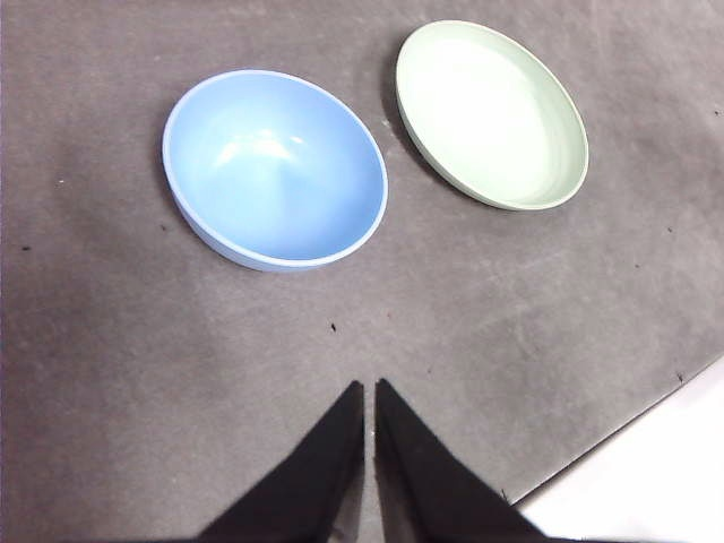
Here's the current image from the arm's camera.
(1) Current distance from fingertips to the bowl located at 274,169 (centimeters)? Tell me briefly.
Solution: roughly 26 cm
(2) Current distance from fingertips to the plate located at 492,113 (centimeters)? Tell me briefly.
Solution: roughly 42 cm
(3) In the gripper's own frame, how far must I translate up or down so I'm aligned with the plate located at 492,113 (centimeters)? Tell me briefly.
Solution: Shift 4 cm up.
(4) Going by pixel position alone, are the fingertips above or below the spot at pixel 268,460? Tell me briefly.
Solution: The fingertips appear above the spot at pixel 268,460 in the image.
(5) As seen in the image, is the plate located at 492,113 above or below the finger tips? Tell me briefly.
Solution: The plate located at 492,113 appears above the finger tips in the image.
